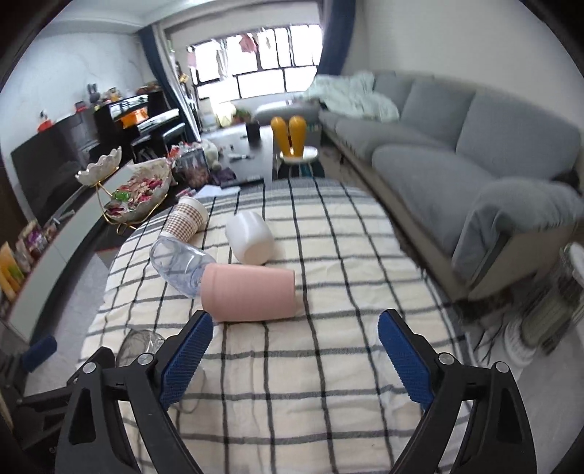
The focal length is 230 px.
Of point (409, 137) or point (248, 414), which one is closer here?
point (248, 414)

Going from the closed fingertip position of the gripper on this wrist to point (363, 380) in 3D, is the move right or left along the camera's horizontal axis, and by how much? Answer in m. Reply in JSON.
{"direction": "right", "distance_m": 0.073}

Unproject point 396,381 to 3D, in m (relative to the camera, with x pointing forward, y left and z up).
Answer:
(0.198, -0.112, -0.144)

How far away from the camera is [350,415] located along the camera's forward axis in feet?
0.590

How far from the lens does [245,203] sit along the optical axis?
0.486m

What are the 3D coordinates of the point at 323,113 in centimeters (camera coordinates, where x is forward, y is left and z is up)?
(188.5, -28.0, 133.9)

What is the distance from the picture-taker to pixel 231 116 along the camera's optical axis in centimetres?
386.8

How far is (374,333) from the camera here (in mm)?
247

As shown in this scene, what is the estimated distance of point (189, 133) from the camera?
106.15 inches

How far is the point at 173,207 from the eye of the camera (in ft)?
1.708

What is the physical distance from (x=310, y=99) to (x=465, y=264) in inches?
95.49

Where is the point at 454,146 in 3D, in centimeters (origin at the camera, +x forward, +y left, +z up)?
(105.2, -101.3, 66.5)

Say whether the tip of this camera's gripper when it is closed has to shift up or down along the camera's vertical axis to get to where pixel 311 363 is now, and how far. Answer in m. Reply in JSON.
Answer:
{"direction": "down", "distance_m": 0.089}

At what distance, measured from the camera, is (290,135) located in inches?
48.45

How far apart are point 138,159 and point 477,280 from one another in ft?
9.167

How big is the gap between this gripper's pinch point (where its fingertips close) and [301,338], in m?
0.142

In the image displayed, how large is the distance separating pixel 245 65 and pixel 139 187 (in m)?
4.262

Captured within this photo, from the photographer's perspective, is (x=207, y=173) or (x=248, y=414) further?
(x=207, y=173)

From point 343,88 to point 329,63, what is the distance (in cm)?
96.5

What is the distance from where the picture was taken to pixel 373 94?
68.50 inches

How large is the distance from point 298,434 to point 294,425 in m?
0.011

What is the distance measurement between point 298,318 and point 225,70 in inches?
180.23

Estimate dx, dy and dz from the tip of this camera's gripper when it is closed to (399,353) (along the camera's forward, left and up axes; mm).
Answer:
(-46, -44, -8)

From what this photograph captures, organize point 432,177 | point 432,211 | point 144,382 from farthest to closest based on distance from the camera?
point 432,177, point 432,211, point 144,382

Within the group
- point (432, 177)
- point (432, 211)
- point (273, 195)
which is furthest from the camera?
point (432, 177)

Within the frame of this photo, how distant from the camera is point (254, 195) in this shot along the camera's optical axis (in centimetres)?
50.6
